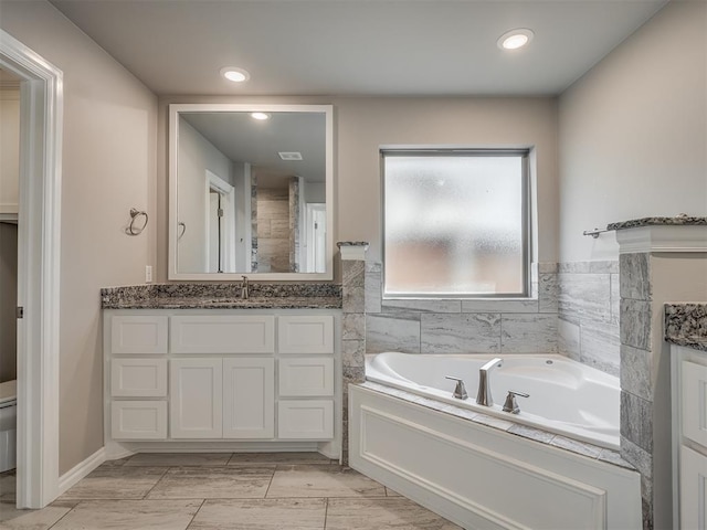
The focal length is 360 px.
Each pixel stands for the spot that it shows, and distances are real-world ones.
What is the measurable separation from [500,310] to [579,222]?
2.49 ft

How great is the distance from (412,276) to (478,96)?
136 cm

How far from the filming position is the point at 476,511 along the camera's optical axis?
1517 millimetres

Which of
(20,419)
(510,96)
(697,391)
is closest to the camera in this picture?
(697,391)

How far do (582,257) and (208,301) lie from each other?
2.38 m

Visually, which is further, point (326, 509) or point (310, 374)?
point (310, 374)

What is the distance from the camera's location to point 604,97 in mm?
2098

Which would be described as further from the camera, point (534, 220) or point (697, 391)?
point (534, 220)

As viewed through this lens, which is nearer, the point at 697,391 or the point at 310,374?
the point at 697,391

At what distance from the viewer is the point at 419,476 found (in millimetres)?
1709

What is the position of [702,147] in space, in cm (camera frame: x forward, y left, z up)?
(154, -149, 50)

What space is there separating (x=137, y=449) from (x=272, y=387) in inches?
36.8

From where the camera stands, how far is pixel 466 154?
2.70m

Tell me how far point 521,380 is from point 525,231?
1107 millimetres

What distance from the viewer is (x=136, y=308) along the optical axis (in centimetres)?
206

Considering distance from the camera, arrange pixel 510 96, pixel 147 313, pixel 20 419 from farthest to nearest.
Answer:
pixel 510 96, pixel 147 313, pixel 20 419

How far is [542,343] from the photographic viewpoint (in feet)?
8.31

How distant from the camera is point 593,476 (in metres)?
1.23

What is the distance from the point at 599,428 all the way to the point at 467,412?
1.59 feet

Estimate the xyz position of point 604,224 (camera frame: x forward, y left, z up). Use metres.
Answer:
(2.11, -1.47, 0.24)

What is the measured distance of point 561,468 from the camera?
1.30 m

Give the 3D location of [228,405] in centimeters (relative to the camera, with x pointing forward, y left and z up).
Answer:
(204, 71, -80)

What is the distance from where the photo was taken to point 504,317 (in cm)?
254
